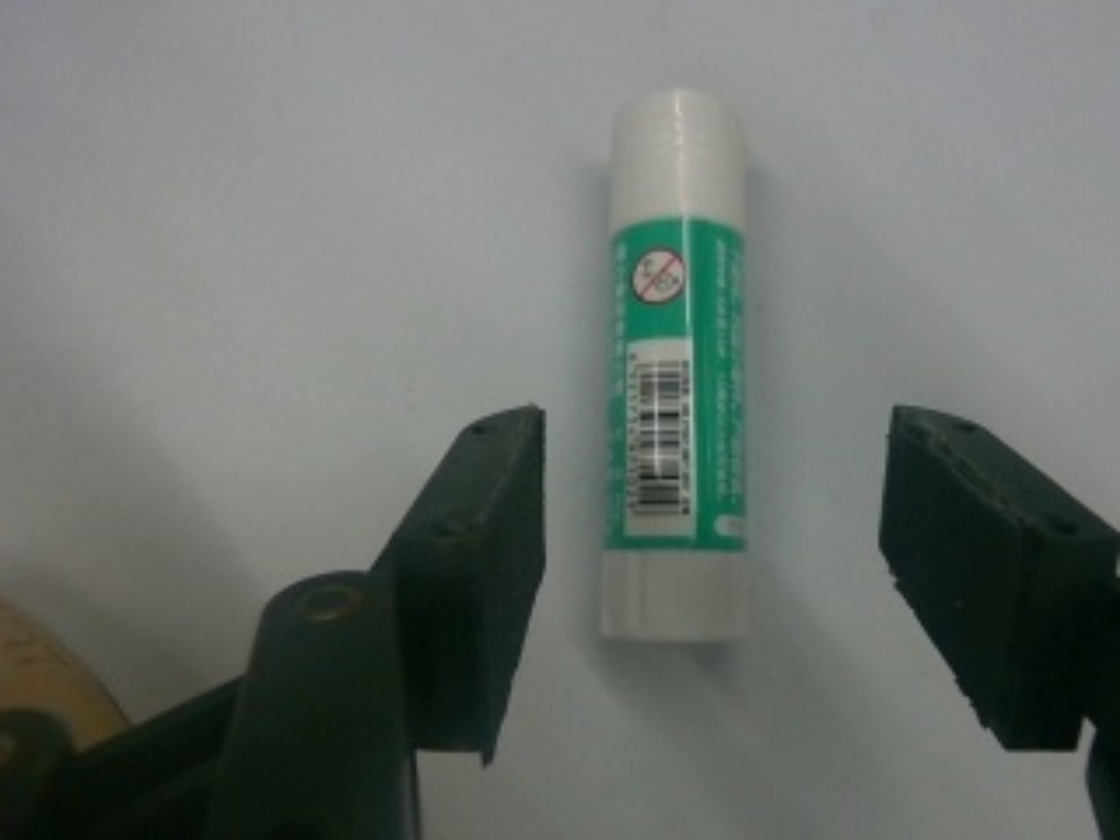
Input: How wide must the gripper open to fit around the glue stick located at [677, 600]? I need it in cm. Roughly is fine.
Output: ~2 centimetres.
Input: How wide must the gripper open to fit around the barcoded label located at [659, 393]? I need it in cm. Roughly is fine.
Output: ~1 centimetre.
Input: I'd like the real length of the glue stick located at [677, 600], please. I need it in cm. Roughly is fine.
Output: ~9 centimetres.
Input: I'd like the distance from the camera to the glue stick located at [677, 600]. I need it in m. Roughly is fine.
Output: ~0.12 metres.
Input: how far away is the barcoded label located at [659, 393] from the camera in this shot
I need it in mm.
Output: ~124 millimetres.
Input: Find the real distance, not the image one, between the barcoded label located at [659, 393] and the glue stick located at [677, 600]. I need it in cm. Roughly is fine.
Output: ~3 centimetres.
